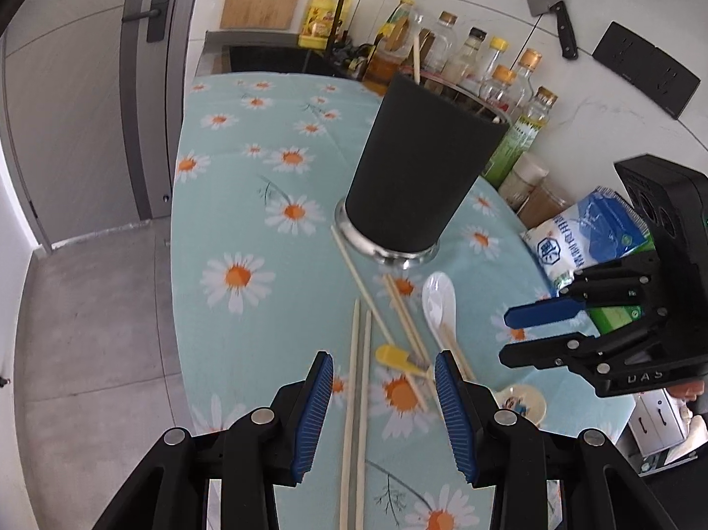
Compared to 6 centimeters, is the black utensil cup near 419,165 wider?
Yes.

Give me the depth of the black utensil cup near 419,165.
221 millimeters.

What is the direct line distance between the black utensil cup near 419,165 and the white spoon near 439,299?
113 millimeters.

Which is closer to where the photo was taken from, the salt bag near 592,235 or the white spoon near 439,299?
The white spoon.

